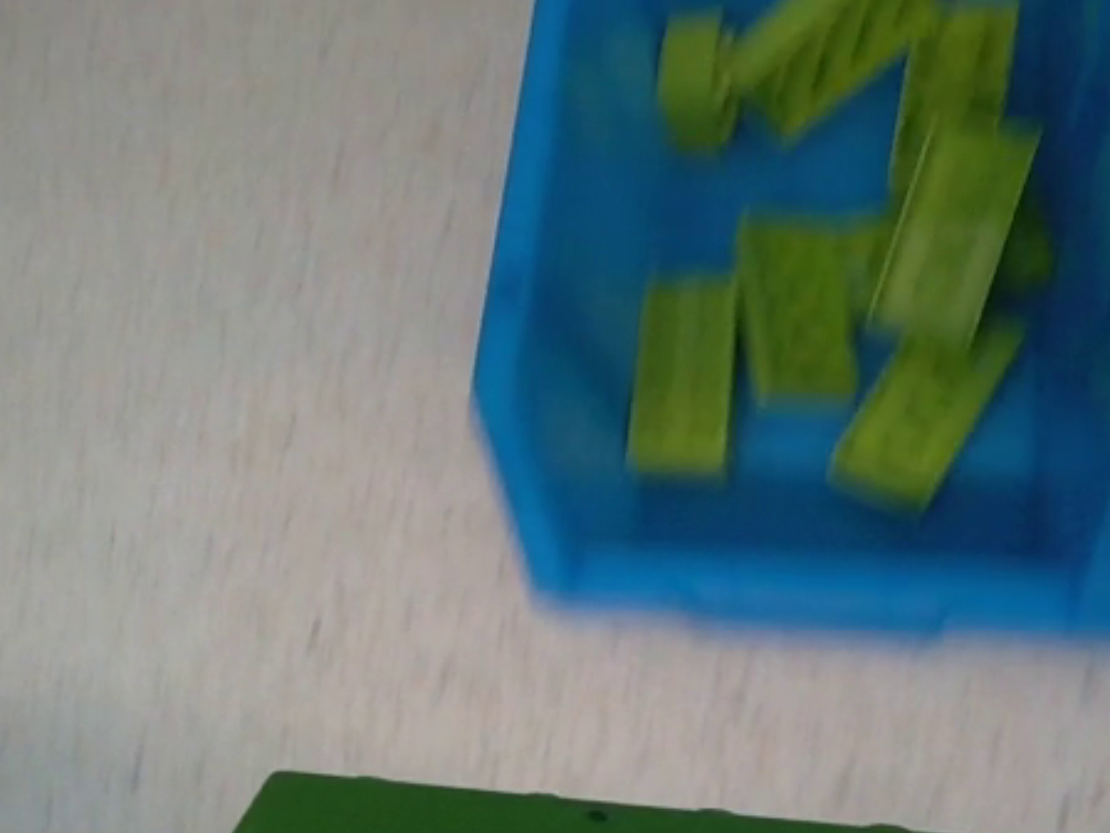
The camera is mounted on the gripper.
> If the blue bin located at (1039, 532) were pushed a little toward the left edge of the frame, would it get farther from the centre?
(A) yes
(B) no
B
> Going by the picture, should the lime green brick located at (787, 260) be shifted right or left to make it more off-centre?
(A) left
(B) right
B
